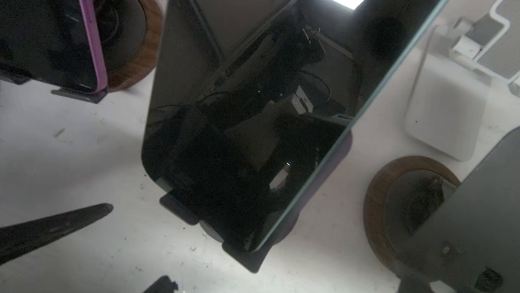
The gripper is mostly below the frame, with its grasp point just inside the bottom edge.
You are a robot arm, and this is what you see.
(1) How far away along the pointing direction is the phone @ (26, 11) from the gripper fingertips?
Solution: 7.8 cm
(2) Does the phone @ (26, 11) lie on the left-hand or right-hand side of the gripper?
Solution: Left
